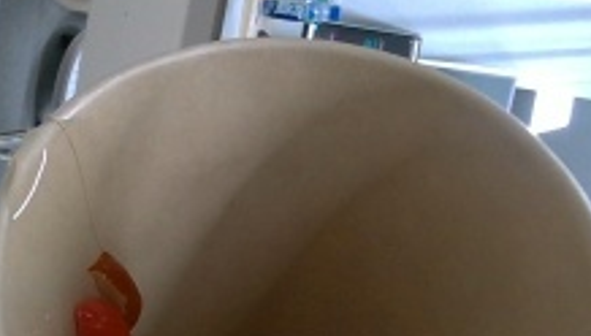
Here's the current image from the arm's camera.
Which would the camera see as farther away: the spot at (513, 253) or the paper cup seen at (402, 201)? Tell me briefly.

the paper cup seen at (402, 201)

Work out how far the spot at (337, 55) is from the camera's viewpoint. Tell me briefly.

Close to 100 mm.

Please estimate how far the spot at (58, 182) lies from the paper cup seen at (402, 201). Answer in a sentence.

That's roughly 62 mm.

